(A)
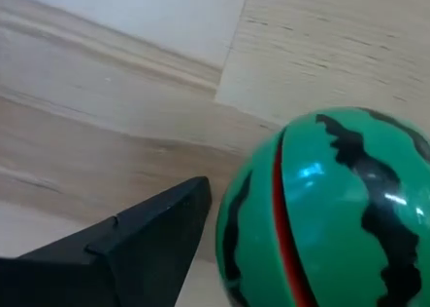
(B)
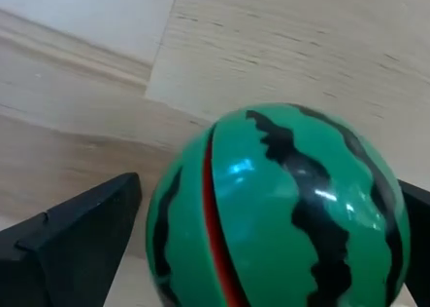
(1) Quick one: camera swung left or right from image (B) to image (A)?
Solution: left
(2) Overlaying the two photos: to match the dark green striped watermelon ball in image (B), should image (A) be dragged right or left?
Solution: left
